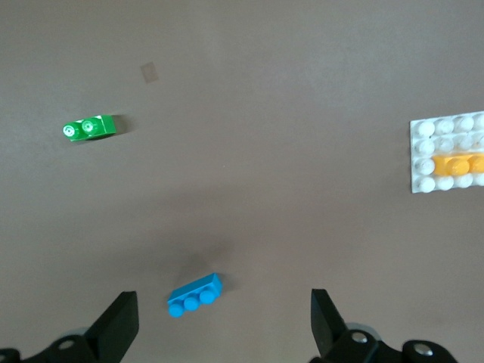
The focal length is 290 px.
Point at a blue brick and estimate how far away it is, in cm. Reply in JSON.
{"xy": [204, 290], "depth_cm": 52.8}
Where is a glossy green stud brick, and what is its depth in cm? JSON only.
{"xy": [98, 126], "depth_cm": 46.7}
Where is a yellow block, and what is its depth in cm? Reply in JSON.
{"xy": [459, 164], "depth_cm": 45.4}
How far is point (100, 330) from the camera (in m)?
0.115
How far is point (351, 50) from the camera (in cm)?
47.7
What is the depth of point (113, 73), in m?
0.493
